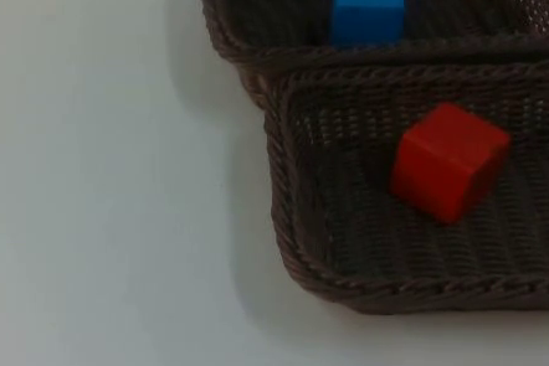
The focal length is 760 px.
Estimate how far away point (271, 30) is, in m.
0.634
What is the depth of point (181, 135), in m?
0.574
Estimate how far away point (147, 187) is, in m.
0.540
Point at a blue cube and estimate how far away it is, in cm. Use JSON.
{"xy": [368, 8], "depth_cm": 56.0}
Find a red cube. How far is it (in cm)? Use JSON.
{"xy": [451, 154], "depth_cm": 46.3}
